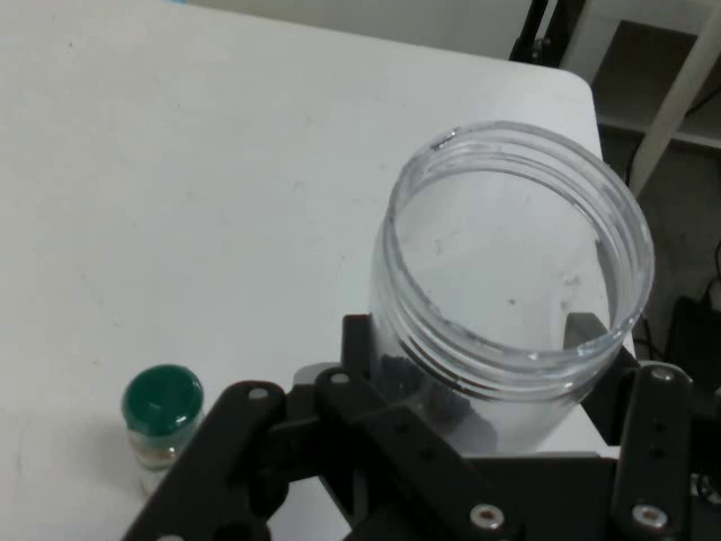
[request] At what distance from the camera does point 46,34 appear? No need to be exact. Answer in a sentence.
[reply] The distance from the camera to point 46,34 is 25in.
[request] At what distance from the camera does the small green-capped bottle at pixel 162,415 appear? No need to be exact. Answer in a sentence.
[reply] The distance from the camera to the small green-capped bottle at pixel 162,415 is 13in.
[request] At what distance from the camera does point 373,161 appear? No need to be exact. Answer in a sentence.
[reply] The distance from the camera to point 373,161 is 23in.
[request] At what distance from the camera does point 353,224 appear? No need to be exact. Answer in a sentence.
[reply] The distance from the camera to point 353,224 is 21in.
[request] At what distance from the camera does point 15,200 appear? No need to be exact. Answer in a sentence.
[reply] The distance from the camera to point 15,200 is 20in.
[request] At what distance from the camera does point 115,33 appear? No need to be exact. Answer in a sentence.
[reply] The distance from the camera to point 115,33 is 26in.
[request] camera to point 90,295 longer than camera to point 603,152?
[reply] no
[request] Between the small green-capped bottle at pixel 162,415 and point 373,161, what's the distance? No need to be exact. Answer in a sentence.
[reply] Measured in 3D, the distance from the small green-capped bottle at pixel 162,415 to point 373,161 is 13in.
